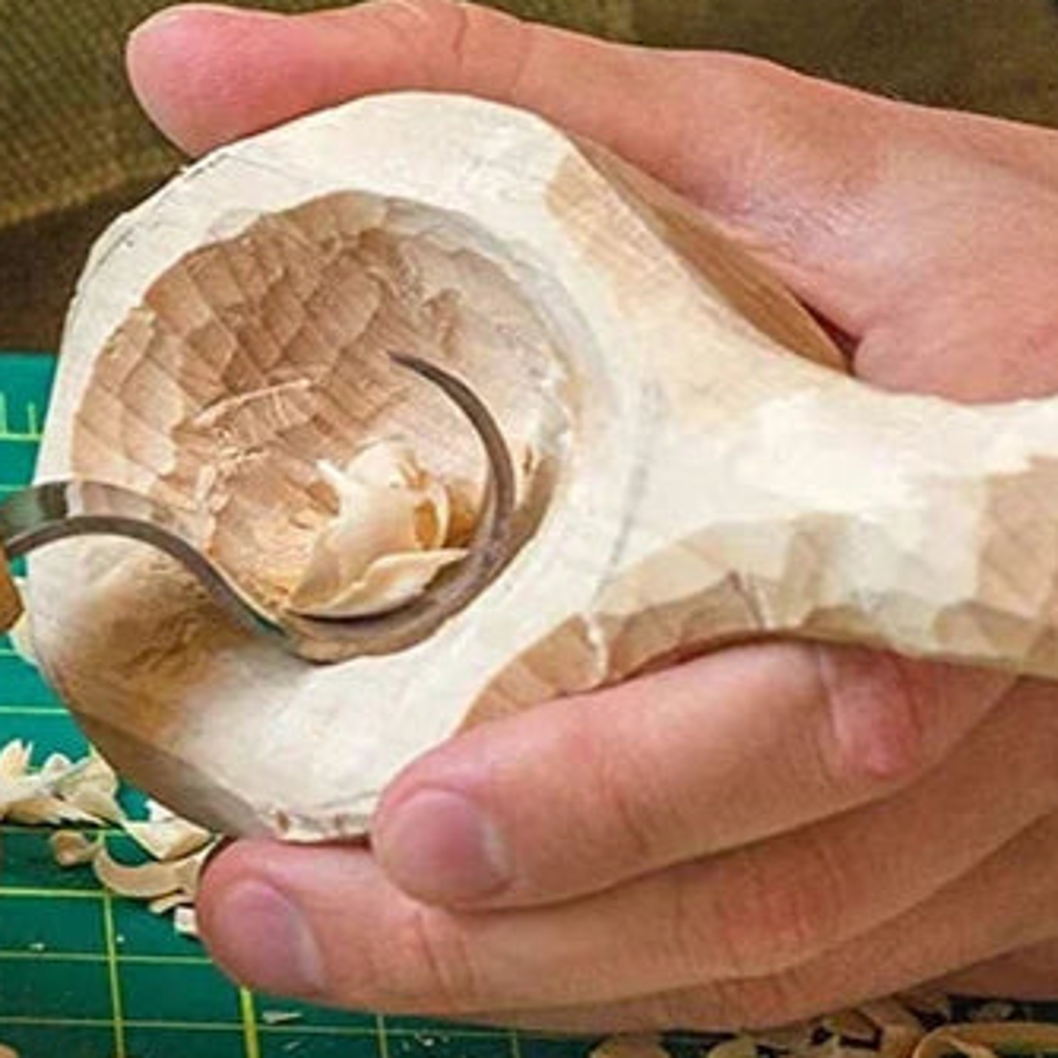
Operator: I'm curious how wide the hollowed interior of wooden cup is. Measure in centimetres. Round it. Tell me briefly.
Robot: Around 7 cm, I'd say.
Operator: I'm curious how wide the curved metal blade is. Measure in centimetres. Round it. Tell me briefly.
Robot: Around 4 cm, I'd say.
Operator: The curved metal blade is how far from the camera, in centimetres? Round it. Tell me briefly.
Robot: Estimated at 84 cm.
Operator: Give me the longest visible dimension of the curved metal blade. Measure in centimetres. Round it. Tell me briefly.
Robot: Best guess, 7 cm.
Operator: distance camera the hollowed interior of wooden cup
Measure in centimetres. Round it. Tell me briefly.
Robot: 85 cm, roughly.
